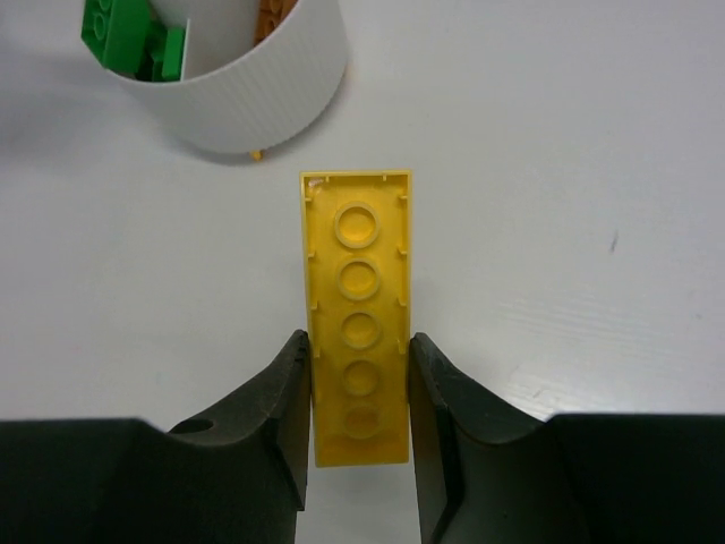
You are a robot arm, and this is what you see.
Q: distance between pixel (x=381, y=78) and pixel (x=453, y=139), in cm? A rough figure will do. Roughly 8 cm
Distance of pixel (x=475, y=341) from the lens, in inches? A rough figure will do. Roughly 10 in
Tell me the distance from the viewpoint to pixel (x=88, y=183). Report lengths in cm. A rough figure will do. Roughly 35 cm
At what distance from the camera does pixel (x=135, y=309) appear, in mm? Roughly 309 mm
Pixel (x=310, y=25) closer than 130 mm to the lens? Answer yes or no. No
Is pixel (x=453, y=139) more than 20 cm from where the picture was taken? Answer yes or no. Yes
